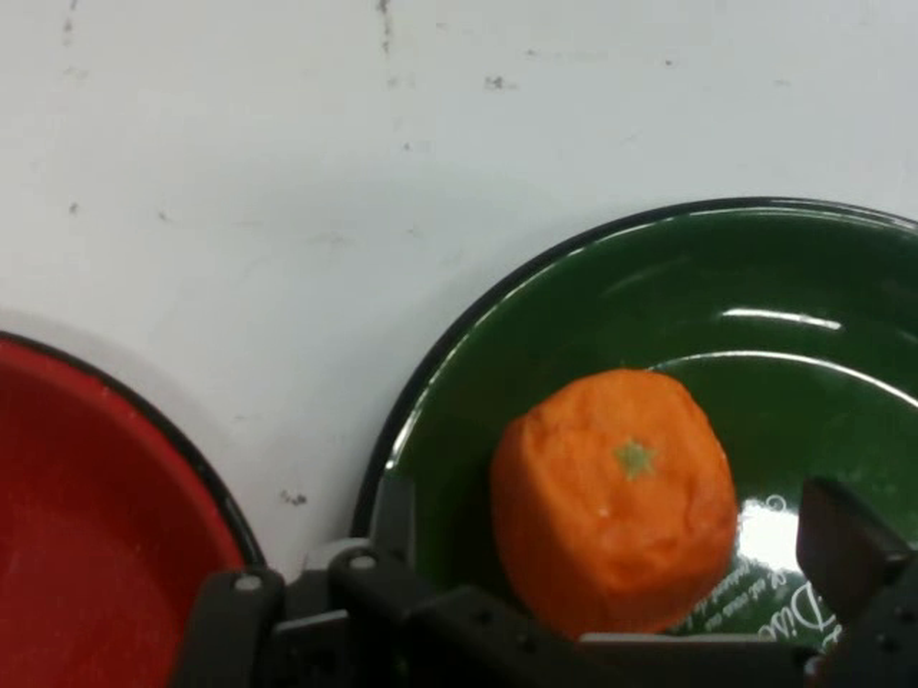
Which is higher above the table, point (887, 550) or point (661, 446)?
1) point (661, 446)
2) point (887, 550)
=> 2
